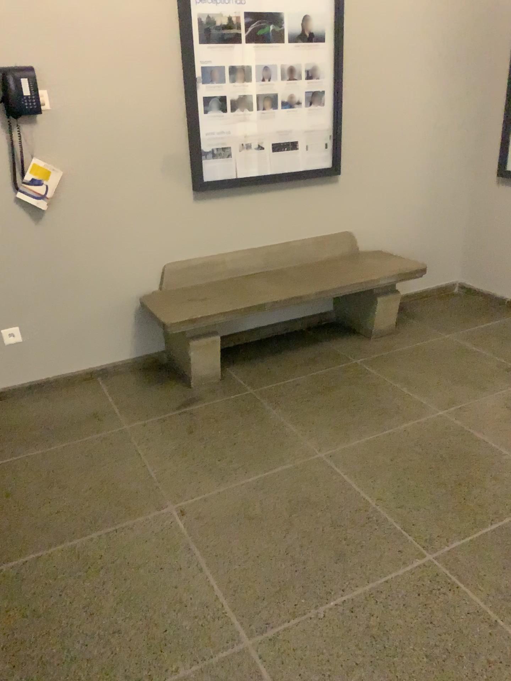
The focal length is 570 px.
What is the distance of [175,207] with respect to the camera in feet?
10.5

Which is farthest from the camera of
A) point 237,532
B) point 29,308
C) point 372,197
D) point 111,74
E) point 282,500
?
point 372,197

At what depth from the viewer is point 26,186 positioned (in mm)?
2771

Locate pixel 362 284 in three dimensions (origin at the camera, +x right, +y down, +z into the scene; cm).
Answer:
(63, -28, 331)

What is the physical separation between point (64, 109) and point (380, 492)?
2.30m

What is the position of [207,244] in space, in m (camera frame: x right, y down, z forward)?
(-0.28, -0.52, 3.37)

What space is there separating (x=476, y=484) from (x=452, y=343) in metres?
1.40

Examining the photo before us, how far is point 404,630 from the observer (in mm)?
1656

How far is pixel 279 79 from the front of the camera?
3209mm

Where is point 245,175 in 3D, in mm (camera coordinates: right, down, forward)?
(-56, -922, 3320)

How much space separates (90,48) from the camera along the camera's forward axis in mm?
2736

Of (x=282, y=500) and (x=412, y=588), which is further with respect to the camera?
(x=282, y=500)

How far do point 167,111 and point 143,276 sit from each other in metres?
0.90

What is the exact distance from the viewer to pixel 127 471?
244 cm

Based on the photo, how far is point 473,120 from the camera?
3891 millimetres

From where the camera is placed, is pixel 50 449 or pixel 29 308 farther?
pixel 29 308

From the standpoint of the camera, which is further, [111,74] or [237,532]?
[111,74]

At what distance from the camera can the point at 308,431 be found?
8.74 ft

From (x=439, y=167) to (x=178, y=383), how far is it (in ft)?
7.66

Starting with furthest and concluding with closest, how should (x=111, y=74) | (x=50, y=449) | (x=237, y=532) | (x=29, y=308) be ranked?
(x=29, y=308)
(x=111, y=74)
(x=50, y=449)
(x=237, y=532)

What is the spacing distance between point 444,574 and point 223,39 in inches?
107

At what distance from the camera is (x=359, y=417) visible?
275 cm

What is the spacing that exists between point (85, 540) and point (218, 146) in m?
2.17
